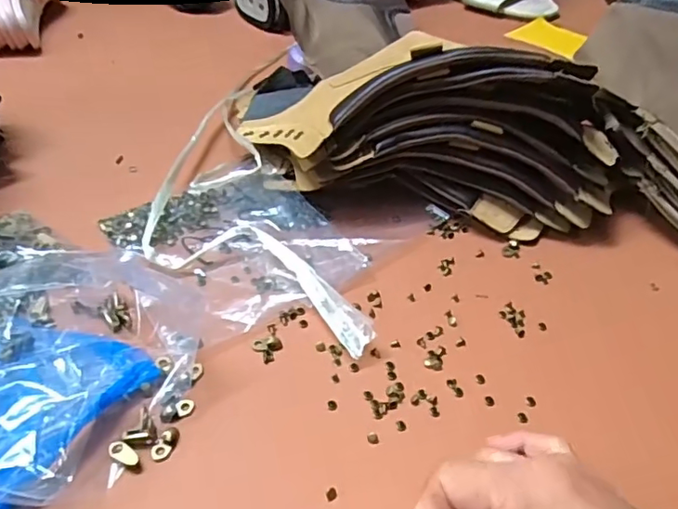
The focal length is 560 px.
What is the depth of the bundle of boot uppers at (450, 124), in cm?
43.3
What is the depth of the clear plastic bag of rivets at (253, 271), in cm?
41.0
